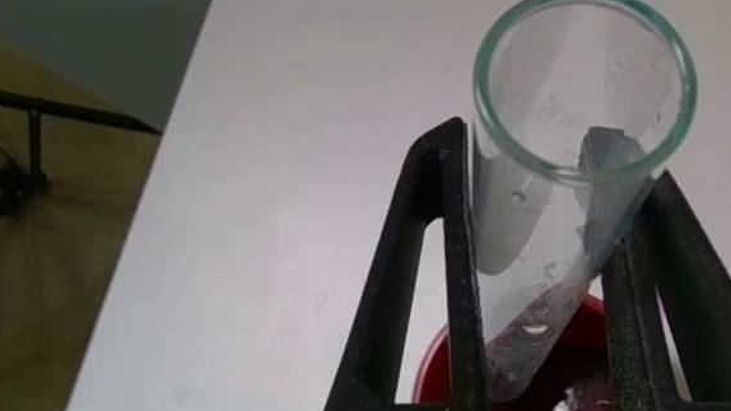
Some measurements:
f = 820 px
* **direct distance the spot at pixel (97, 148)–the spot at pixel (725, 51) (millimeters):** 1380
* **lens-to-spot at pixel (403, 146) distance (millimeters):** 411
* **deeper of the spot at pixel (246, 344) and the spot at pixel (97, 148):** spot at pixel (97, 148)
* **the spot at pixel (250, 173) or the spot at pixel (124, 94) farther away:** spot at pixel (124, 94)
